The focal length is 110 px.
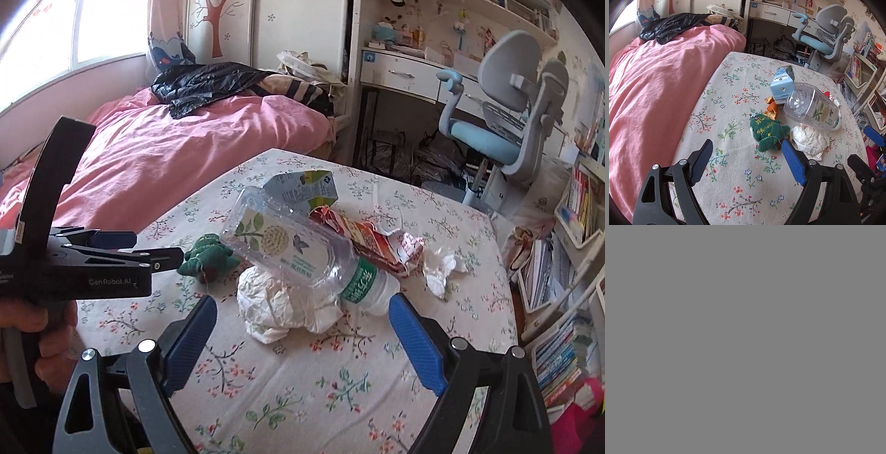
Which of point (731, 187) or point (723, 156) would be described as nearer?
point (731, 187)

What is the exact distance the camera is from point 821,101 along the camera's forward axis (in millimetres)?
121

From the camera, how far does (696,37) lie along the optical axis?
36.8cm

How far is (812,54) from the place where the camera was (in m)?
0.741

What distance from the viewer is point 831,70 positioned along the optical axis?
73.2cm

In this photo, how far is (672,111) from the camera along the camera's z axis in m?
0.155

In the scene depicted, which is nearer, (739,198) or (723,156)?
(739,198)

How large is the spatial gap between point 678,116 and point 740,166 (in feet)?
0.443

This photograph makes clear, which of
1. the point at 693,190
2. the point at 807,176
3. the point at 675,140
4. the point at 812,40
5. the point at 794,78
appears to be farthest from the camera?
the point at 812,40

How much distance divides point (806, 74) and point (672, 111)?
444mm

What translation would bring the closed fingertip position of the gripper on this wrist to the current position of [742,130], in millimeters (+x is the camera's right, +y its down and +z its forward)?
(-6, -5, 45)

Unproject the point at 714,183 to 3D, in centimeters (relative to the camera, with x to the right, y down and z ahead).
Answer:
(-4.3, 9.5, 11.5)

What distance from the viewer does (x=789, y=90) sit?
173mm

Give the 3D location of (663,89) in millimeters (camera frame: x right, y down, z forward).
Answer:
(-156, -43, 151)

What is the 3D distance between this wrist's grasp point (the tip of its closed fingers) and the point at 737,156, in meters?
0.036

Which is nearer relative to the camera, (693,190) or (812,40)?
(693,190)

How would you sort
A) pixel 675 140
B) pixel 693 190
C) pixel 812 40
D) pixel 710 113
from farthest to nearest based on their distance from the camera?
pixel 812 40 > pixel 710 113 > pixel 675 140 > pixel 693 190

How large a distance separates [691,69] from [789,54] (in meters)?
1.482

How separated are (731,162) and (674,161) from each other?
0.089m

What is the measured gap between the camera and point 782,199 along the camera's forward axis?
10.8 centimetres

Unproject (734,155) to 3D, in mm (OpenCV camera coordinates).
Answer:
(-18, 63, 146)

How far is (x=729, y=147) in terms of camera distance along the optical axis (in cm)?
15.2

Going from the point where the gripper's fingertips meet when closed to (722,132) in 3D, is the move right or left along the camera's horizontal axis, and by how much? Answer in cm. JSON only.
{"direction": "left", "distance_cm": 3.9}

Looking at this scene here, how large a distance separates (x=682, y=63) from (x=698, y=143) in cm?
19.9

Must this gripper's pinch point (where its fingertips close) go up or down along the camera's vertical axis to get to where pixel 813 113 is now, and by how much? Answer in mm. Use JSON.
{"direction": "up", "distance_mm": 34}

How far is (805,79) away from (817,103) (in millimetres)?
256

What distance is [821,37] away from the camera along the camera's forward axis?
1.633 ft
